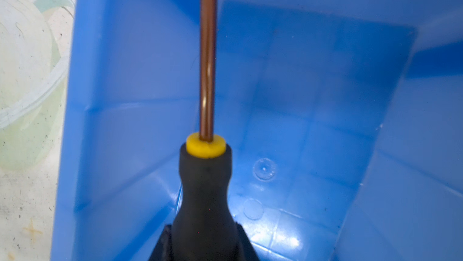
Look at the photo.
* **distance from fingertips to the blue bin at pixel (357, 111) (mm):** 125
